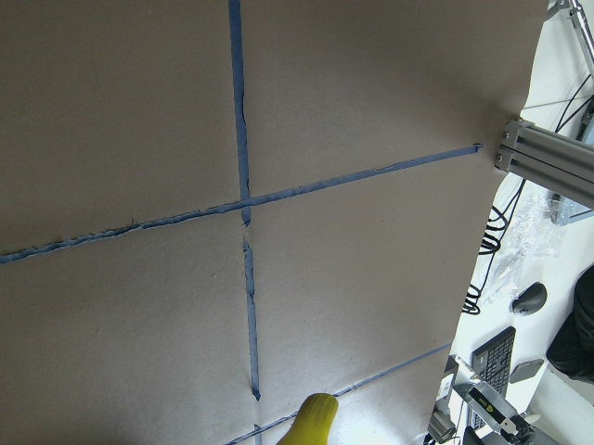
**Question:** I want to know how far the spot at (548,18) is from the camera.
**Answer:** It's 25.8 inches away.

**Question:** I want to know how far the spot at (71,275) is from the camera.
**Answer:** It's 15.4 inches away.

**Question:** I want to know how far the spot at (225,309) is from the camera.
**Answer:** It's 19.8 inches away.

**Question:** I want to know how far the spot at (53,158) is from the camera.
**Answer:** It's 13.3 inches away.

